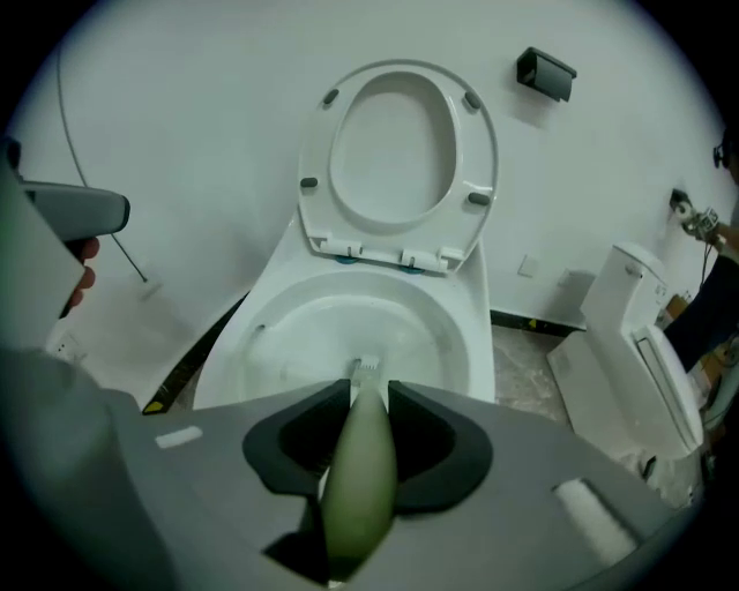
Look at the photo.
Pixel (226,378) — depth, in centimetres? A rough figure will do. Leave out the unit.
16

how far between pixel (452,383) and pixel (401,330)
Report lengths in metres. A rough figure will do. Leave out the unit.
0.14

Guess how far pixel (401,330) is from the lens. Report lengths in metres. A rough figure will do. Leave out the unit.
0.34

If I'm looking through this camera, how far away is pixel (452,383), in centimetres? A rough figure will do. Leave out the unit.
22

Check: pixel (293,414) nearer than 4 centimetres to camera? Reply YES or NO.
NO

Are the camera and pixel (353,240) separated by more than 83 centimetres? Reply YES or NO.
NO

